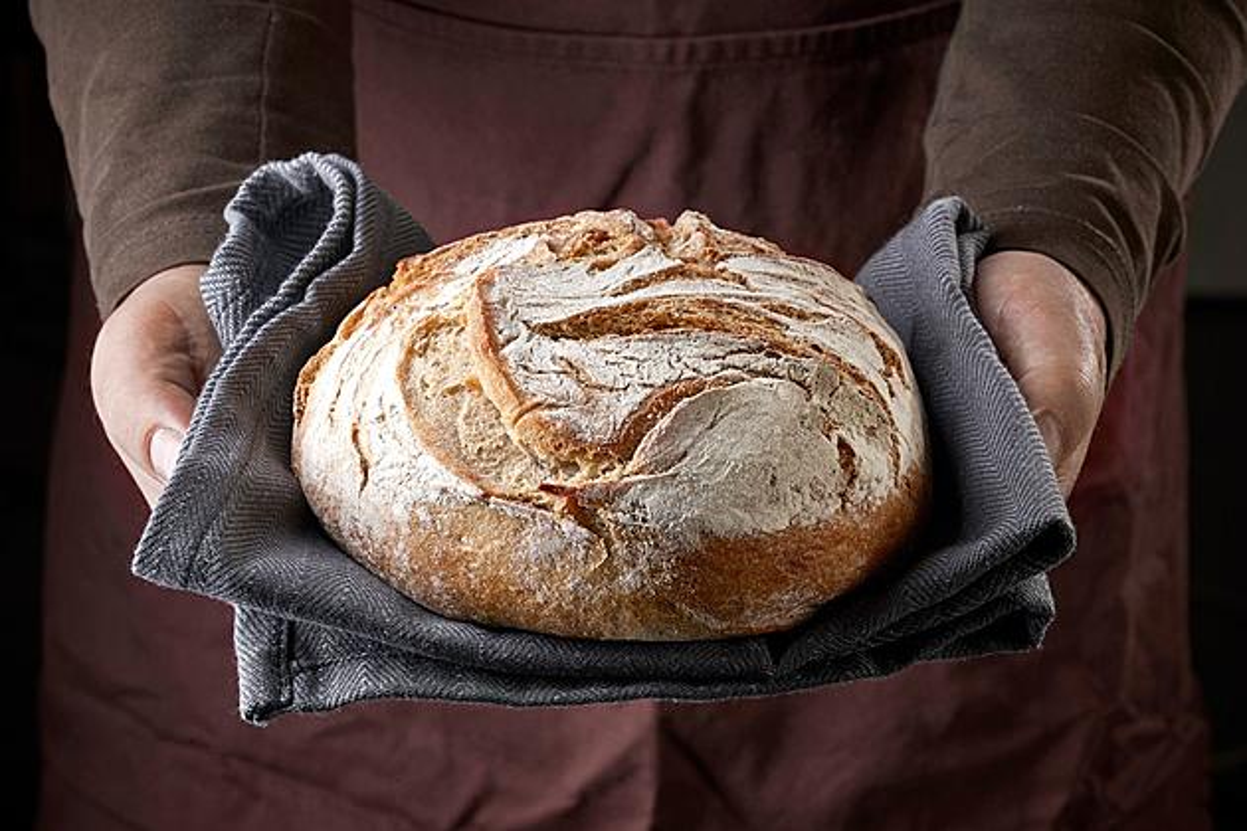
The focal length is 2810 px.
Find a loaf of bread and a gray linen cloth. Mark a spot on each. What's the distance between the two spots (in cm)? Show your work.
Loaf of bread: at (614, 430), depth ~ 103.8 cm
Gray linen cloth: at (434, 653), depth ~ 104.5 cm
Offset in the image plane ~ 10.7 cm
Depth offset = 104.5 - 103.8 = 0.7 cm
Straight-line distance = sqrt(offset in the image plane**2 + depth offset**2) = sqrt(10.7**2 + 0.7**2) = 10.7 cm
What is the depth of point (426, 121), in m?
1.47
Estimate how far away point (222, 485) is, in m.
1.07
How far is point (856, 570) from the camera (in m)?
1.06
